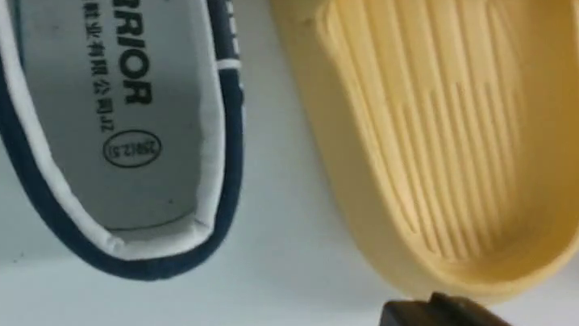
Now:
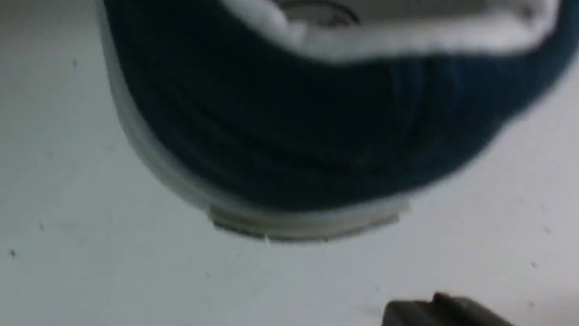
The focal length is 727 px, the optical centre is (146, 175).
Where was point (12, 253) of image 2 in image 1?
out of view
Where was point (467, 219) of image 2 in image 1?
out of view
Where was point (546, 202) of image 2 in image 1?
out of view
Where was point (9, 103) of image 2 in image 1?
out of view
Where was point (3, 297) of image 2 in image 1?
out of view
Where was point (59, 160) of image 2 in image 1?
out of view
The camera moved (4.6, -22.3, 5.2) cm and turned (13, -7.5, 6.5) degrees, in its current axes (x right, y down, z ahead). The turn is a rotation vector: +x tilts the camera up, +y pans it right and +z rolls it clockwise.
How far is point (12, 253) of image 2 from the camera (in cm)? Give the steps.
In image 1: out of view, so can't triangulate
Depth: about 21.3 cm
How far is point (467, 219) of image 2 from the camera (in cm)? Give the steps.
In image 1: out of view, so can't triangulate
Depth: about 21.6 cm
